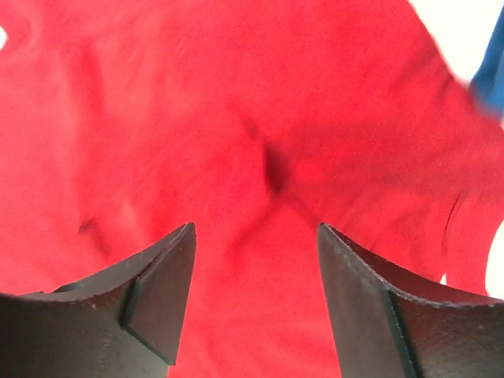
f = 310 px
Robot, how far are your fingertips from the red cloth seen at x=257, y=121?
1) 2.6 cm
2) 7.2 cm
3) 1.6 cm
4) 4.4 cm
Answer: 2
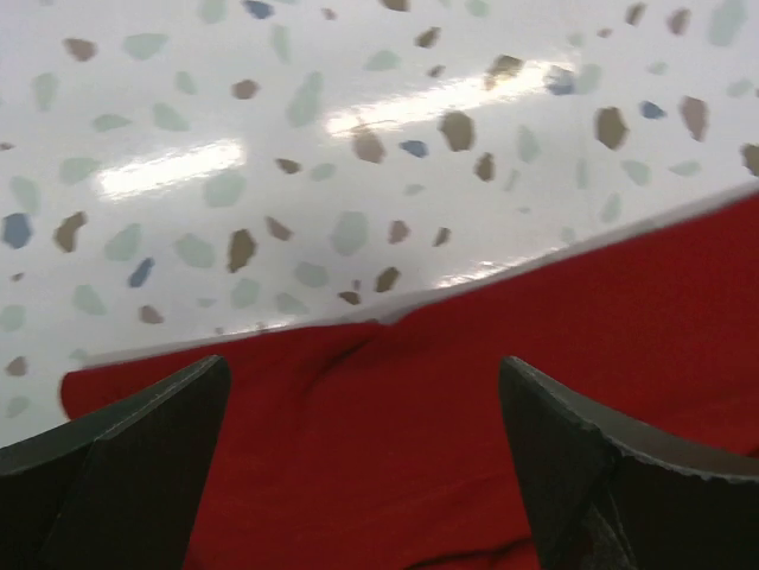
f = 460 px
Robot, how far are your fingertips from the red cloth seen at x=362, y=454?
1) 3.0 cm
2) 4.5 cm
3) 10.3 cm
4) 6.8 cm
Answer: 3
